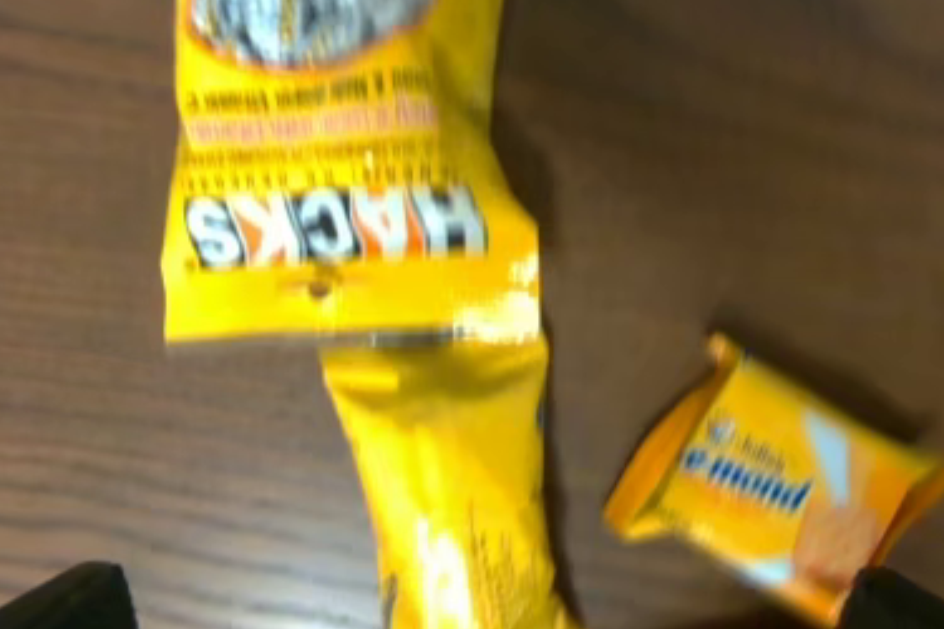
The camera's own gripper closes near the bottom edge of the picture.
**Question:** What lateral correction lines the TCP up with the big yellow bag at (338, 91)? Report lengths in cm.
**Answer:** 3.8cm to the left.

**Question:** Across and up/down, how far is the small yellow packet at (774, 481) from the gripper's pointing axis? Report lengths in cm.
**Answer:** 8.2cm to the right / 6.8cm down.

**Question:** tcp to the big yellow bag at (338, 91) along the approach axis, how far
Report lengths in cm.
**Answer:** Approx. 15.3cm.

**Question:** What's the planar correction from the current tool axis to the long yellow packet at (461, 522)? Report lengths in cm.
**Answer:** 0.4cm to the left / 7.3cm down.

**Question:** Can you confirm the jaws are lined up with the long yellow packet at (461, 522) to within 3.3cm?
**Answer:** No.

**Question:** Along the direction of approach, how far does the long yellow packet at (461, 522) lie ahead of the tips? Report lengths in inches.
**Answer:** Approx. 4.0in.

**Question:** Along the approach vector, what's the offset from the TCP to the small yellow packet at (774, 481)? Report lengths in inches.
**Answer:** Approx. 4.4in.

